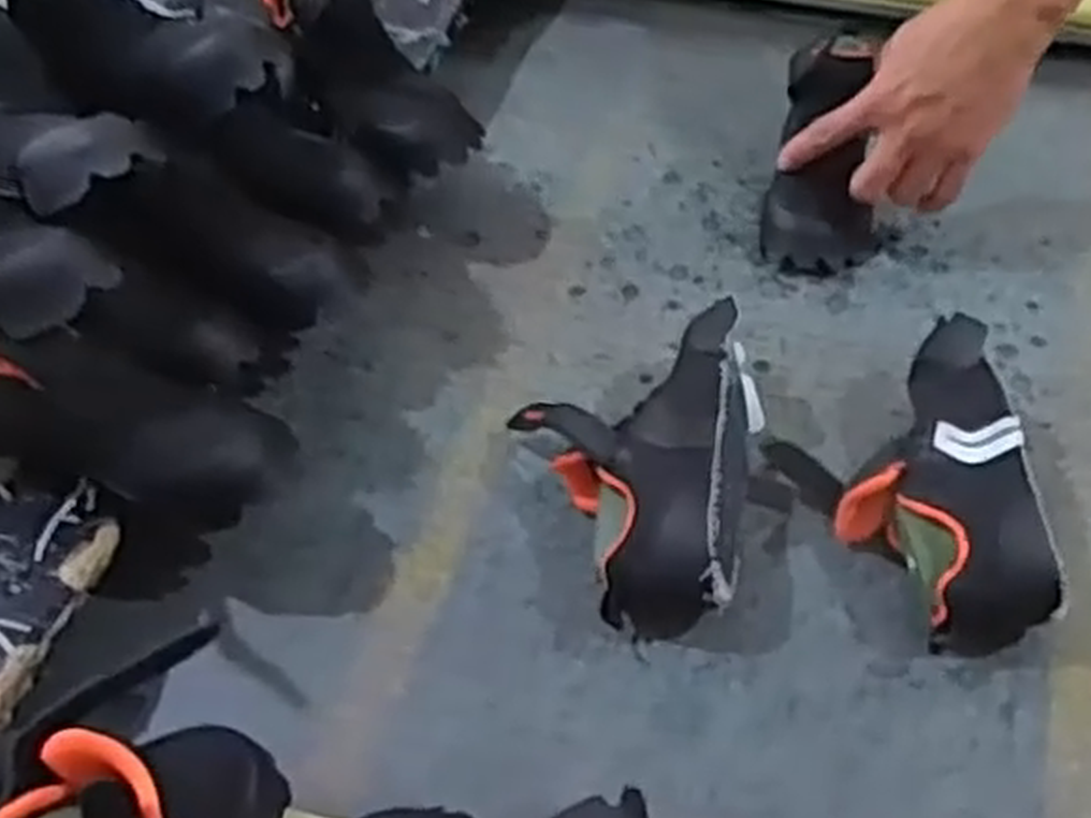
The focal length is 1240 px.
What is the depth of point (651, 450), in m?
0.641
